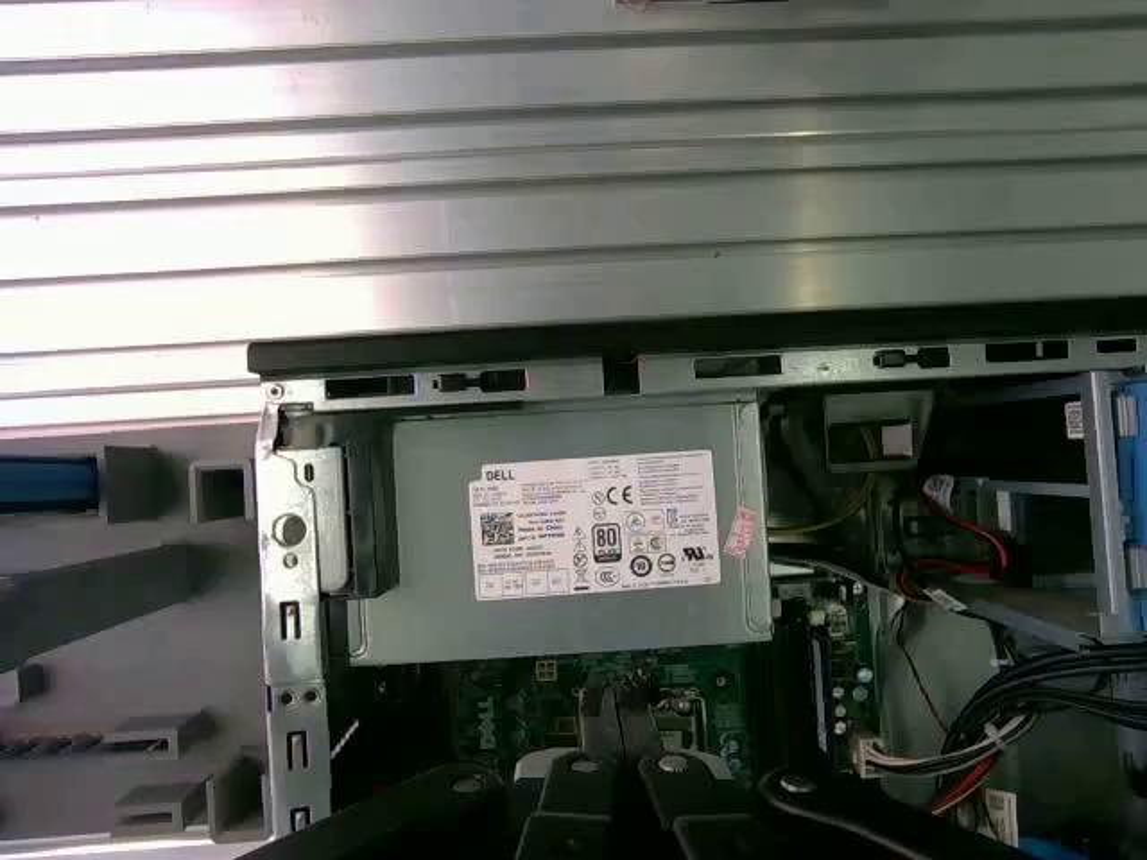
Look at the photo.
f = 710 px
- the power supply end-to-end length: 11.3 cm.
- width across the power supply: 7.8 cm.
